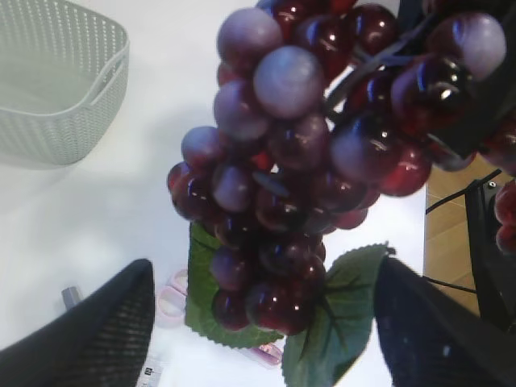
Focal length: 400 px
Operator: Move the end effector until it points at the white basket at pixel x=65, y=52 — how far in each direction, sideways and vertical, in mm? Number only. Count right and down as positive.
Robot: [-227, -45]
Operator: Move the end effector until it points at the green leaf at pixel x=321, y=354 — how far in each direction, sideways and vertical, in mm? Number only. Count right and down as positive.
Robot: [18, 23]
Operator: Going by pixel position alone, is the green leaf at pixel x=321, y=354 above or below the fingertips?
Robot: below
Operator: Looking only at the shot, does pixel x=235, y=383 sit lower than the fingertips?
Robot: yes
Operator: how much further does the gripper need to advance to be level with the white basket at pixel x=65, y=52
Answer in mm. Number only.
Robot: 382
